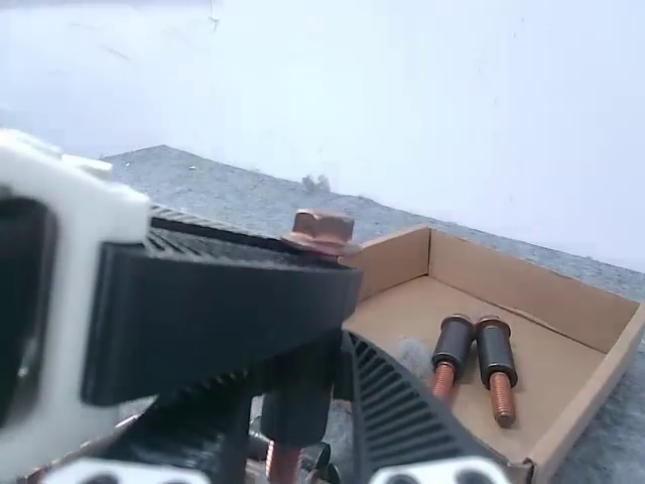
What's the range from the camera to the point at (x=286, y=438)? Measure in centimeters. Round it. 11 cm
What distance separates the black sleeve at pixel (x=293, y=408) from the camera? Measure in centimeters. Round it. 11 cm
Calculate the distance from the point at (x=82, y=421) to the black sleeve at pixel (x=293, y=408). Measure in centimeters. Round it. 6 cm
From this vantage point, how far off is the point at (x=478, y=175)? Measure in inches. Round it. 17 in
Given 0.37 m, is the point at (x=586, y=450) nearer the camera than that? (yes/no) yes
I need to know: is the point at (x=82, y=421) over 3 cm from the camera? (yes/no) yes
